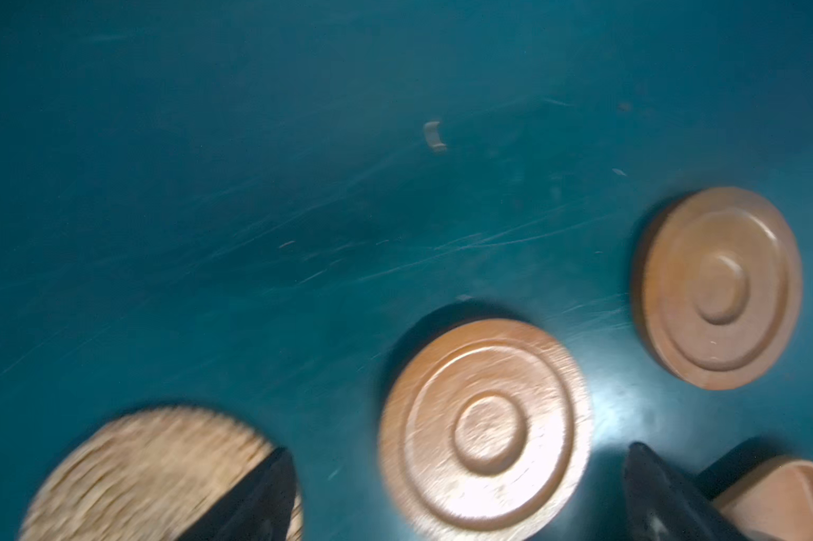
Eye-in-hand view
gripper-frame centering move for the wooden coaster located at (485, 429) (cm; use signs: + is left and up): [-1.5, -6.2]
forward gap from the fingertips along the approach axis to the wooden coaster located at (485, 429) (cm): 6.0
